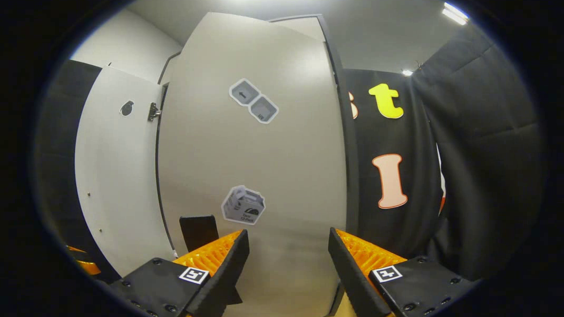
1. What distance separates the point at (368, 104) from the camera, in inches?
31.5
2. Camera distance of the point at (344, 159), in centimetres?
23.5
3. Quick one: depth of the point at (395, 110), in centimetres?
76.5
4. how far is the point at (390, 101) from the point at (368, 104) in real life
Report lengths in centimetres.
15.6
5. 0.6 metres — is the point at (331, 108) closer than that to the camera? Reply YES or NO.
YES
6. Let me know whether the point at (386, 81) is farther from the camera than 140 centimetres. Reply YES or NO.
NO
